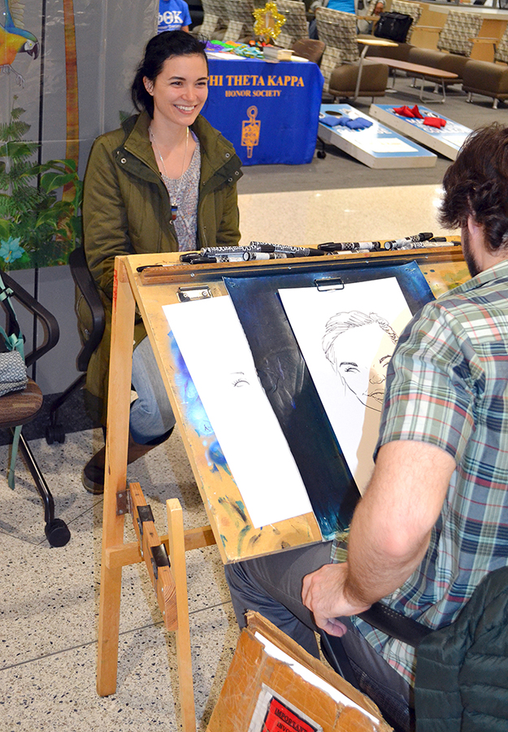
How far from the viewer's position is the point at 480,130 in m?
1.10

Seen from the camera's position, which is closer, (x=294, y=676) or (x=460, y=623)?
(x=460, y=623)

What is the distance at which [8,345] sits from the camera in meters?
2.08

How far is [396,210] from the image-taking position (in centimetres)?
533

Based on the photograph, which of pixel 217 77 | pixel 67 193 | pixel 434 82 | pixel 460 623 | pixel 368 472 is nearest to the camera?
pixel 460 623

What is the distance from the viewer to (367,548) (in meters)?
0.92

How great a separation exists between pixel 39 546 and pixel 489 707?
1.53 m

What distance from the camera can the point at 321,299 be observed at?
1505 millimetres

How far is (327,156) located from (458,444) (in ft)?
20.4

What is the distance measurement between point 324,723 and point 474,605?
316 mm

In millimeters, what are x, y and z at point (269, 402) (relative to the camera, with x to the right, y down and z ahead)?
(30, 71, 1363)

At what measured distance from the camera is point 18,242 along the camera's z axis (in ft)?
7.78

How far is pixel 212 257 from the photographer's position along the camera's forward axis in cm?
145

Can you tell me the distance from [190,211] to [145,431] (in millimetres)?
713

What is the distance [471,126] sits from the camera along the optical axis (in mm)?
8172

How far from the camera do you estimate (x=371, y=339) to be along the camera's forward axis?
1.52 metres

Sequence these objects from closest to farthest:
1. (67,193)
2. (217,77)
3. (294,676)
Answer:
(294,676) < (67,193) < (217,77)

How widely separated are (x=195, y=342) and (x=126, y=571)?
96cm

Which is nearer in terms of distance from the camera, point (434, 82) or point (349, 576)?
point (349, 576)

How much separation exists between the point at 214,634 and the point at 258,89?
4676mm

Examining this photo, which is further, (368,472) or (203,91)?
(203,91)

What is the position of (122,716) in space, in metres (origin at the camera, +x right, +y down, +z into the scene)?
(-0.30, 0.81, 1.59)

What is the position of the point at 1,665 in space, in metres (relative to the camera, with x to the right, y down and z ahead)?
(-0.61, 0.72, 1.67)
